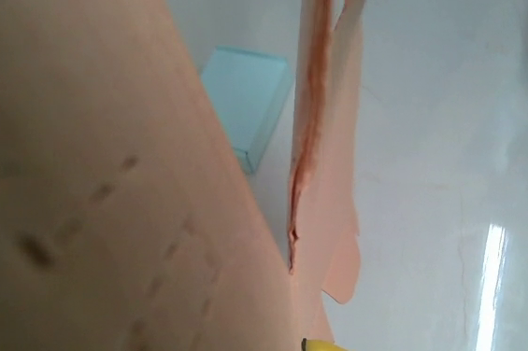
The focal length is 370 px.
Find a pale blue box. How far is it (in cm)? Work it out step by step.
Position in the image: (248, 84)
Edges: (208, 92), (277, 120)
Size in the image = √((277 - 208)² + (120 - 92)²) = 74 px
Physical size ≈ 9.4 cm
Distance from the camera = focal length · physical size / size in the image = 370 · 9.4 / 74 = 47.0 cm
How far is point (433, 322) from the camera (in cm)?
38.9
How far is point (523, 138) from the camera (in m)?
0.459
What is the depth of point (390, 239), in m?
0.424
